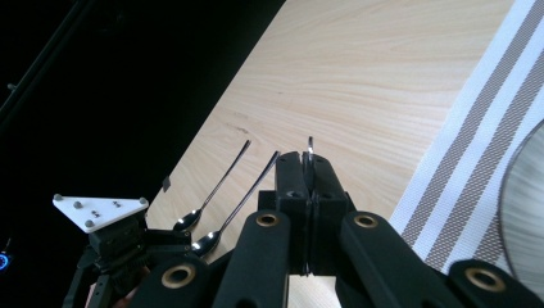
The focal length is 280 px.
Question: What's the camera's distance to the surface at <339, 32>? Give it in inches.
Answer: About 16.3 inches from the camera.

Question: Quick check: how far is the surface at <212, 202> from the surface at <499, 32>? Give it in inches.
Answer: They're about 15.2 inches apart.

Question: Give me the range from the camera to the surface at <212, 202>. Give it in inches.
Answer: 16.9 inches, roughly.

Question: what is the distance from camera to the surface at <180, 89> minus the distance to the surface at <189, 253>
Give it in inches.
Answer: The surface at <180, 89> is farther by 31.0 inches.

